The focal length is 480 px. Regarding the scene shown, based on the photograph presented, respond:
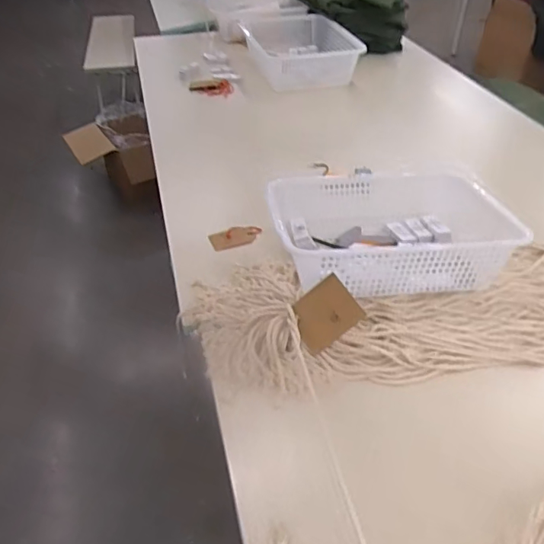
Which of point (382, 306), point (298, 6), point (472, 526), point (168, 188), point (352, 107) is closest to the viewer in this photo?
point (472, 526)

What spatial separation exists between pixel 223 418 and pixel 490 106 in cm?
150.4

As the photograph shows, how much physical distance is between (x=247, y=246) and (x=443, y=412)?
20.10 inches

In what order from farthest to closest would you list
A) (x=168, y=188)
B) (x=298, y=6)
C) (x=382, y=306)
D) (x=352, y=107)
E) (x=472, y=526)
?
1. (x=298, y=6)
2. (x=352, y=107)
3. (x=168, y=188)
4. (x=382, y=306)
5. (x=472, y=526)

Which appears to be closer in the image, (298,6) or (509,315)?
(509,315)

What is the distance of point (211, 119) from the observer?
1.605 m

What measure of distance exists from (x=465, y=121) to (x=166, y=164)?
1.114 metres

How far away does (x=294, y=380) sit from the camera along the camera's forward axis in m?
0.773

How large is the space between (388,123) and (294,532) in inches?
64.16

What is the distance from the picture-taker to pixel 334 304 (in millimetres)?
780

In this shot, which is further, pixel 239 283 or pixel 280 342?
pixel 239 283

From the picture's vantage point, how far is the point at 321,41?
6.105ft

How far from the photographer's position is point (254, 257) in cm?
102.6

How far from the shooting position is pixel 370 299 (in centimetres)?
87.2

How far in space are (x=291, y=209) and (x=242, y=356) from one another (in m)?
0.385

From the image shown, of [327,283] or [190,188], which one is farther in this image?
[190,188]

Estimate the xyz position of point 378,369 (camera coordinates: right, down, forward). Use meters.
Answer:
(0.173, 0.159, 0.790)

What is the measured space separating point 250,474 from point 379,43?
6.156 ft

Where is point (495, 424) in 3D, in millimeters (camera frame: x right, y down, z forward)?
(357, 243, 773)

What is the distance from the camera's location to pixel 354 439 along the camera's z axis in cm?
74.4

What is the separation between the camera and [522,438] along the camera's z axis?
0.760 meters

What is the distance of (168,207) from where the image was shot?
1.160m

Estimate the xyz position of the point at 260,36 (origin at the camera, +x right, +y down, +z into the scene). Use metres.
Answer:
(-0.051, -1.018, 2.098)
